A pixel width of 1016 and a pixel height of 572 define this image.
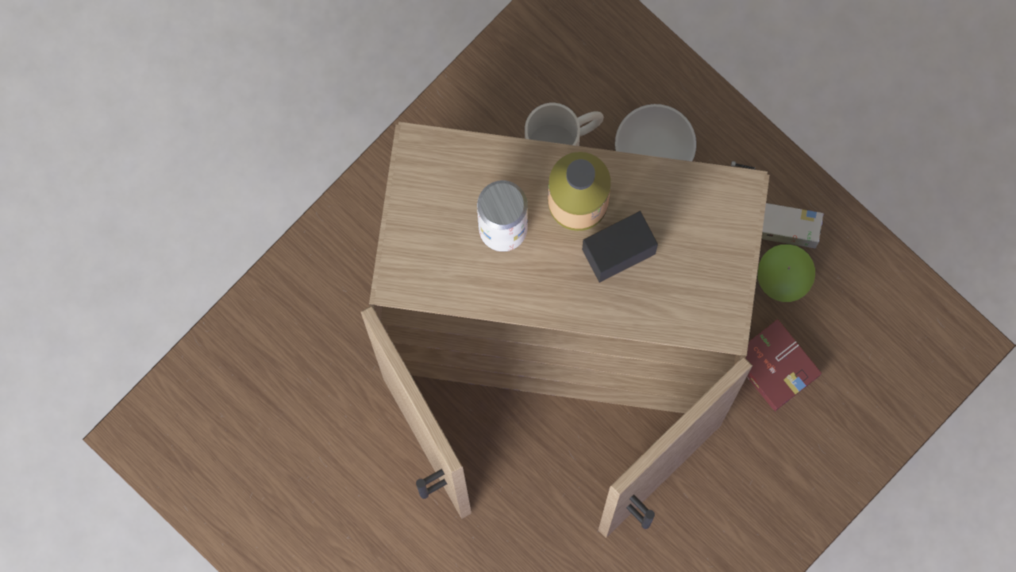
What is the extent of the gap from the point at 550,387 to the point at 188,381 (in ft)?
1.508

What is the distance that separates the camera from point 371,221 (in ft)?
12.555

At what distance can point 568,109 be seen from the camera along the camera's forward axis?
3733 mm

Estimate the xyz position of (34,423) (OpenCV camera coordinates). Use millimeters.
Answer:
(-749, 218, 4725)

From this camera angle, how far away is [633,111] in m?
3.815

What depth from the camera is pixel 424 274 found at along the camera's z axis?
10.707 feet

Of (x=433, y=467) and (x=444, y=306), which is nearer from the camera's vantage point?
(x=444, y=306)

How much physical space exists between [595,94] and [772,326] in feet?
1.249

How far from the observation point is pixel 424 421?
3.236 meters

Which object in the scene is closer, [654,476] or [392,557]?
[654,476]

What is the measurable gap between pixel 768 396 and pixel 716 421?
0.179 metres

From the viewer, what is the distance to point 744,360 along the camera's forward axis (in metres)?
3.246

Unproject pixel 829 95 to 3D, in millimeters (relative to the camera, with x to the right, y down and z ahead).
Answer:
(518, -306, 4807)

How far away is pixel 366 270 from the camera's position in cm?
381.6

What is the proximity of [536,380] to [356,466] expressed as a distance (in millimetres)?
252

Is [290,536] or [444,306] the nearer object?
[444,306]

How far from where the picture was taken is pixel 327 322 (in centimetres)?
380.5
